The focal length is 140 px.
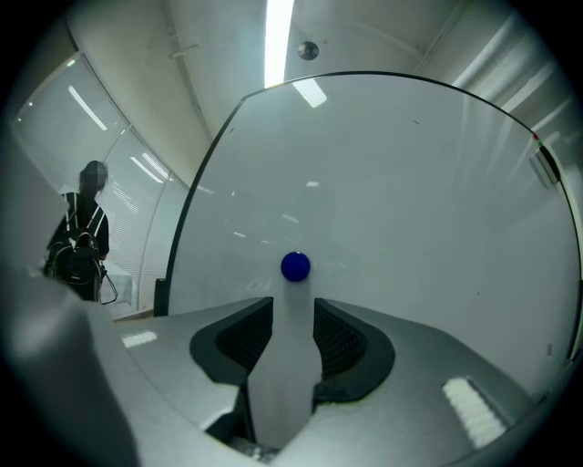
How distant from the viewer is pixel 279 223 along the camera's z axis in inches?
5.87

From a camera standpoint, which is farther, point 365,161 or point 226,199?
point 226,199

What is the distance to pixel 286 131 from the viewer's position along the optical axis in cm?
19.0

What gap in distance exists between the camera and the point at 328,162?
5.92 inches

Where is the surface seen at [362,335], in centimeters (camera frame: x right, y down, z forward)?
(3.3, 5.1, 5.3)

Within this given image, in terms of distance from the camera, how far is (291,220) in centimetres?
14.6

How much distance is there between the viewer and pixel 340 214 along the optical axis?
0.131m

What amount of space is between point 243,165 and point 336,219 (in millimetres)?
165

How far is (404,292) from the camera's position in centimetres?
9.5

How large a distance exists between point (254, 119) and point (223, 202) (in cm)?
19.6

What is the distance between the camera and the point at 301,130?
0.592ft

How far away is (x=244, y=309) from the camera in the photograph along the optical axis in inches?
3.15

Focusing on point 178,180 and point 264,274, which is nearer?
point 264,274

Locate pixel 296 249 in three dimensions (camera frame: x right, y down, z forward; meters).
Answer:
(0.002, 0.019, 0.135)

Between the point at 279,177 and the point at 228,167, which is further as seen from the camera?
the point at 228,167

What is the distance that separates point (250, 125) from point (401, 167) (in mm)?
272

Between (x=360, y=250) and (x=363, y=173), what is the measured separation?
0.271 ft

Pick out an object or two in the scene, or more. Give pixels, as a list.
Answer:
- ceiling light strip [278,36]
- backpack [80,233]
